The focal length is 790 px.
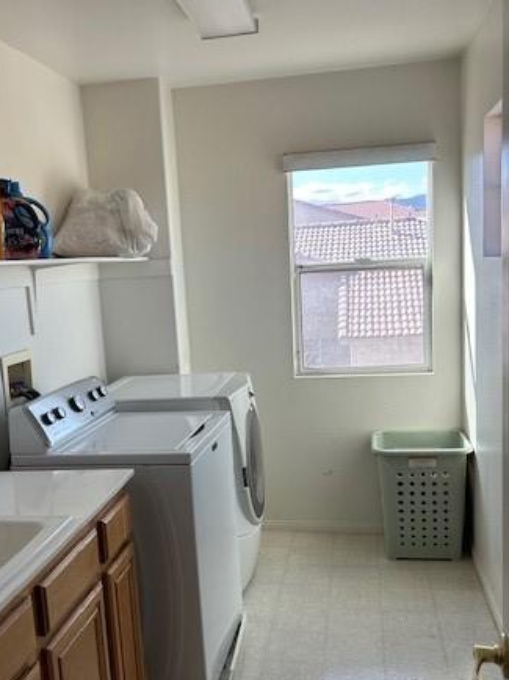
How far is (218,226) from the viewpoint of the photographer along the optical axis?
4.12m

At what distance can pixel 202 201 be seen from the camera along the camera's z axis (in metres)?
4.11

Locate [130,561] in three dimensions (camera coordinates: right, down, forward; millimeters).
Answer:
(-386, 692, 2402)

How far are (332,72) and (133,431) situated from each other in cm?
213

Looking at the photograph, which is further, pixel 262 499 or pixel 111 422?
pixel 262 499

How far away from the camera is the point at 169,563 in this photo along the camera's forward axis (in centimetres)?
251

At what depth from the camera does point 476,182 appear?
346cm

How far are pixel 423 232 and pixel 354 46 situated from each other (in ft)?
3.25

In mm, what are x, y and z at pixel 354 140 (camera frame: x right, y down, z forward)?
(486, -972, 3951)

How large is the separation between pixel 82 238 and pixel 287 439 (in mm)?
1584

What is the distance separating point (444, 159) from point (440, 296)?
66 cm

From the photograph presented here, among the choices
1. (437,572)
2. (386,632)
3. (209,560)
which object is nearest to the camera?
(209,560)

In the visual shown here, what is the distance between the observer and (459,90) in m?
3.84

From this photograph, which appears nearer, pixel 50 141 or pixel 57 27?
pixel 57 27

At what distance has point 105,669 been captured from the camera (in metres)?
2.15

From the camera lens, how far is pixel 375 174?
4004mm

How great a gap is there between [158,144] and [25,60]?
0.79m

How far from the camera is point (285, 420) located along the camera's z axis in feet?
13.7

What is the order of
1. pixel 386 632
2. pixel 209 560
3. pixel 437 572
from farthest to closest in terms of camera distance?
1. pixel 437 572
2. pixel 386 632
3. pixel 209 560

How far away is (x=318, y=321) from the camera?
4.17 m

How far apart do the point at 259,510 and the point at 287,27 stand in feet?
6.58

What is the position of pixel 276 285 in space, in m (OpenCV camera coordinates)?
(0.11, -0.28, 4.12)
